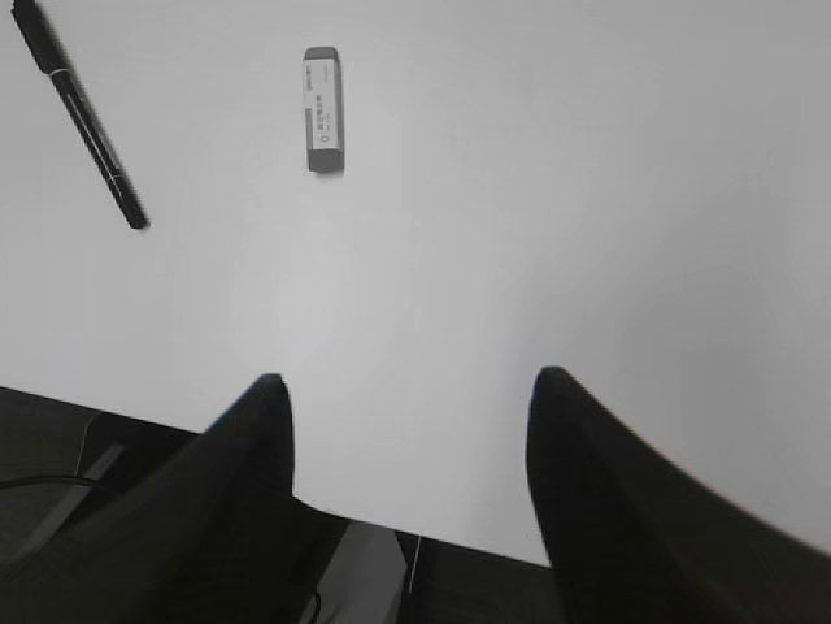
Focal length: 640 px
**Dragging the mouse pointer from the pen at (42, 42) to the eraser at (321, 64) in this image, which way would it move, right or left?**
right

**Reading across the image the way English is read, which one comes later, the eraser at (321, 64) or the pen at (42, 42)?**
the eraser

